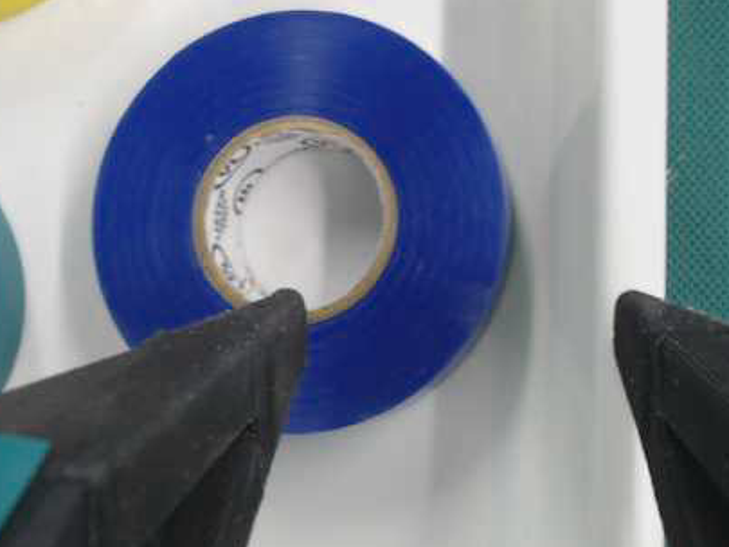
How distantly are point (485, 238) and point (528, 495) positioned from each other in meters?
0.050

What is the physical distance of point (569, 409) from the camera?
19.4 cm

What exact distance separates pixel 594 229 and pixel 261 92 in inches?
2.65

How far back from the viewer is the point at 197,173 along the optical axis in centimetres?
20.8

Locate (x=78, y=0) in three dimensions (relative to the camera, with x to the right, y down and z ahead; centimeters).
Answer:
(-5.9, -5.6, 23.7)

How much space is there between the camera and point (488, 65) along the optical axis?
0.721 feet

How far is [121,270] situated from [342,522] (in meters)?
0.063

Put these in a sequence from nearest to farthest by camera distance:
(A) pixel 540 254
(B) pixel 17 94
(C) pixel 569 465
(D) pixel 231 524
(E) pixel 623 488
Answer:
1. (D) pixel 231 524
2. (E) pixel 623 488
3. (C) pixel 569 465
4. (A) pixel 540 254
5. (B) pixel 17 94

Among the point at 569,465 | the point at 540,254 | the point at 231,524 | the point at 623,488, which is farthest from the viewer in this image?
the point at 540,254

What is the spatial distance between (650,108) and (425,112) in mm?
43

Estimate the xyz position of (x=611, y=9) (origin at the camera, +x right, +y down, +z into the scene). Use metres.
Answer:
(0.038, -0.041, 0.176)

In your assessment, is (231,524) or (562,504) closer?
(231,524)

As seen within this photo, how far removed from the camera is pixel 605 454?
0.561 feet

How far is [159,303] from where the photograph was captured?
20.8cm

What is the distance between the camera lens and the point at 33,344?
23.2cm

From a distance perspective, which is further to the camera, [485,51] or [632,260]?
[485,51]

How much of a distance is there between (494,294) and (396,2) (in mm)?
65

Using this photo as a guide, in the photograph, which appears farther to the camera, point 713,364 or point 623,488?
point 623,488

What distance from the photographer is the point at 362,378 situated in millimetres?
200

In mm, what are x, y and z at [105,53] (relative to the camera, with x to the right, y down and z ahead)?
(-53, -45, 235)

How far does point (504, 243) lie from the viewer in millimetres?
197

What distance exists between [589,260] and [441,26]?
66 millimetres

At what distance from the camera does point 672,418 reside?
12.5cm
